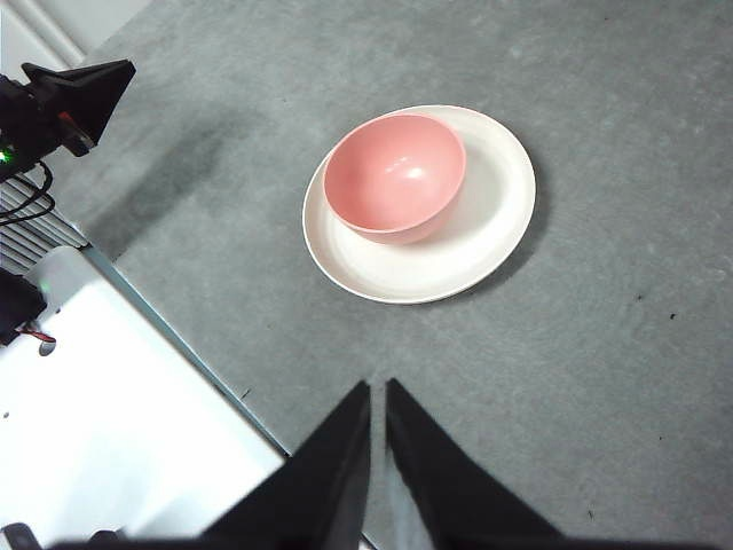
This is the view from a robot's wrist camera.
How far does the plate seen at x=487, y=235 lie from the point of view of this shot?
1: 429 millimeters 2: 241 millimeters 3: 766 millimeters
1
distance camera the spot at pixel x=362, y=488
1: 105 millimeters 2: 13 millimeters 3: 52 millimeters 4: 25 millimeters
1
Is the spot at pixel x=515, y=389 nearer the camera than the spot at pixel x=506, y=22, or is it the reverse?
1: the spot at pixel x=515, y=389 2: the spot at pixel x=506, y=22
1
Depth of the spot at pixel x=141, y=131 from the viewer?
1: 620 millimeters 2: 4723 millimeters 3: 1219 millimeters 4: 2400 millimeters
1
